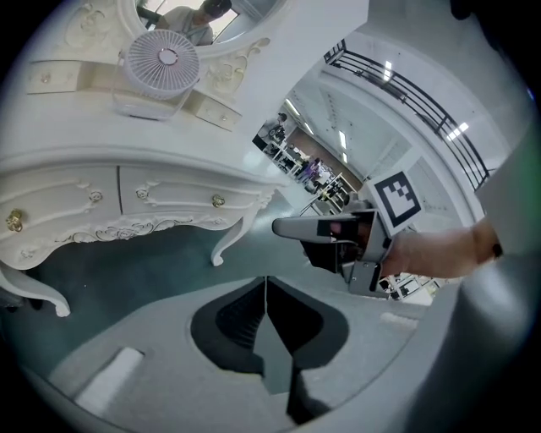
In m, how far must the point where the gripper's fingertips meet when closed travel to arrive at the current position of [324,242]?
0.07

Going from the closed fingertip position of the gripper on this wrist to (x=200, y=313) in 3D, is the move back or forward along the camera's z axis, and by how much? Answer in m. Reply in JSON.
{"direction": "back", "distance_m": 0.058}

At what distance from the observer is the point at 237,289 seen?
8.2cm

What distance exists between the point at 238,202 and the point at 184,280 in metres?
0.67

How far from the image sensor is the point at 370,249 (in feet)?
0.36

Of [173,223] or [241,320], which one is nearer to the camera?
[241,320]

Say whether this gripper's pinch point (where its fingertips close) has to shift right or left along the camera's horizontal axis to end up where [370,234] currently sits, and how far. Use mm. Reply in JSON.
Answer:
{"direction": "right", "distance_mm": 96}

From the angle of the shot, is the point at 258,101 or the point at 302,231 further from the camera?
the point at 258,101

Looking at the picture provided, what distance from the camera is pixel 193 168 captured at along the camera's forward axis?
7.66 inches

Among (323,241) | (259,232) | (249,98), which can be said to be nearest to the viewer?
(323,241)

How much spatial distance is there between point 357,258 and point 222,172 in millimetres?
260

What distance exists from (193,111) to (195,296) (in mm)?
512

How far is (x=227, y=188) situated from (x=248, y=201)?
11.4cm

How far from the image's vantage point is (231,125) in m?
0.43

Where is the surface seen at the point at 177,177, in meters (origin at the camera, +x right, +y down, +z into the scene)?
(-0.168, -0.070, 0.200)

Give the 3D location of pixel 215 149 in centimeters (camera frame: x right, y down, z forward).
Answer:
(-12.1, -14.9, 25.6)

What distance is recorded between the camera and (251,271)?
3.316ft

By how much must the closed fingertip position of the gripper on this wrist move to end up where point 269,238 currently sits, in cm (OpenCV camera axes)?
(-0.5, 22.0, 136.3)

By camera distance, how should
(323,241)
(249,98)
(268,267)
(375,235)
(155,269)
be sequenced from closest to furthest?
(375,235) < (323,241) < (249,98) < (155,269) < (268,267)

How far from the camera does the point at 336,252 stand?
17.2 cm

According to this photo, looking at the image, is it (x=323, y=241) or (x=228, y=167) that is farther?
(x=228, y=167)

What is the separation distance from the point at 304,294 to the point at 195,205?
0.30 m

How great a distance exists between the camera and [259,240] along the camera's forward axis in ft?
4.41

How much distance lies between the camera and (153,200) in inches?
7.83

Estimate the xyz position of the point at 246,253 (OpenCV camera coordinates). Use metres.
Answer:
(-0.201, 0.337, 1.102)

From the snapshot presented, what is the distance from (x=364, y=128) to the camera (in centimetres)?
247.7

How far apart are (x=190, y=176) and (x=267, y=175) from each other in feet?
0.68
